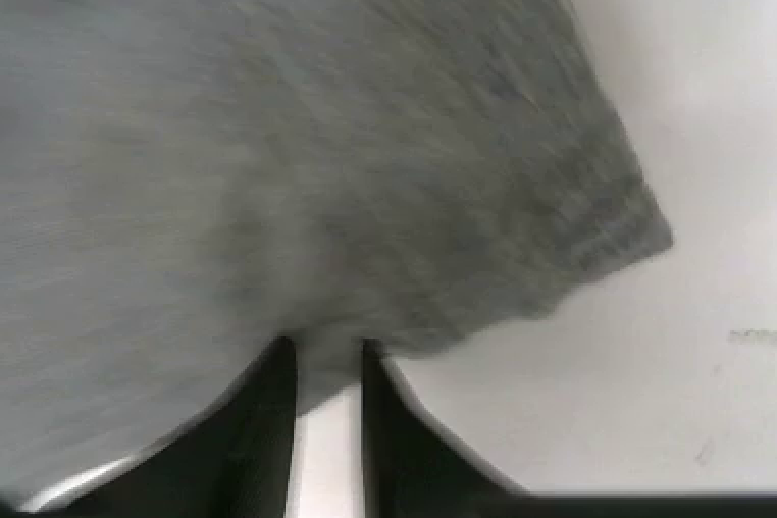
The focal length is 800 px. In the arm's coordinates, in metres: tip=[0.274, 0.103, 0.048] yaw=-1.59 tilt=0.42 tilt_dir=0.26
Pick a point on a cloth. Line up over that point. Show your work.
Cloth: at (121, 76)
Going straight down, the gripper lands at: (354, 256)
Offset right in the image: about -0.054 m
Offset up in the image: about 0.039 m
Image right, in the arm's axes = (cos(yaw), sin(yaw)) = (cos(-1.59), sin(-1.59)) = (-0.019, -1.000)
Image up, in the arm's axes = (-sin(yaw), cos(yaw)) = (1.000, -0.019)
Move = offset right * image right + offset up * image up = -0.054 * (-0.019, -1.000) + 0.039 * (1.000, -0.019) = (0.040, 0.053) m
New position = tip + move = (0.274, 0.103) + (0.040, 0.053) = (0.314, 0.156) m
Distance to move = sqrt(0.040^2 + 0.053^2) = 0.066 m
Lined up to begin with (within 0.02 m)? 0.066 >= 0.02, so no
